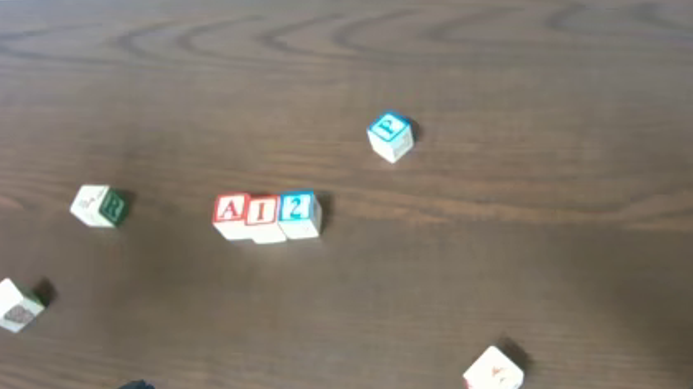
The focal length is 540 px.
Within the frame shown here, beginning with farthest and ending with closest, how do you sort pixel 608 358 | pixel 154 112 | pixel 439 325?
1. pixel 154 112
2. pixel 439 325
3. pixel 608 358

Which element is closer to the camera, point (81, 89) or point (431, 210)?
point (431, 210)

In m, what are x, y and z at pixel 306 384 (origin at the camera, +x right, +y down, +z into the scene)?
(-0.031, 0.148, 0.415)

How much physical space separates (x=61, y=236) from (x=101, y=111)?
0.166 metres

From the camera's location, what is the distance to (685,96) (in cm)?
47.4

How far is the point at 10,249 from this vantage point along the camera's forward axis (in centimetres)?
57.0

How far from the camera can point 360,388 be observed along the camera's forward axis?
1.319ft

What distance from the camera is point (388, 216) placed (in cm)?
48.2

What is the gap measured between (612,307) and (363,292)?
19.9 centimetres

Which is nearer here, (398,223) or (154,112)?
(398,223)

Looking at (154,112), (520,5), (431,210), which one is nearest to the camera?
(431,210)

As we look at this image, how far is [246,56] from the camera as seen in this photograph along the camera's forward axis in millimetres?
653

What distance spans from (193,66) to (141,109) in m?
0.079

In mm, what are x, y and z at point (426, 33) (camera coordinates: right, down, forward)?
(91, -180, 605)

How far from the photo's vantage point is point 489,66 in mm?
553

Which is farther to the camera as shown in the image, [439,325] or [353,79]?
[353,79]

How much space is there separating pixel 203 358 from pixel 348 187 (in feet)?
0.640

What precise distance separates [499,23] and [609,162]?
0.711 feet

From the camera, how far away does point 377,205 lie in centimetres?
49.2

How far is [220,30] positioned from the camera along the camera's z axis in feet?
2.275

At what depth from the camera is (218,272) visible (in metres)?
0.494

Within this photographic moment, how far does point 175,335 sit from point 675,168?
0.454 metres

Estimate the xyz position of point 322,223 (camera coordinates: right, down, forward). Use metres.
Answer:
(-0.020, 0.027, 0.495)
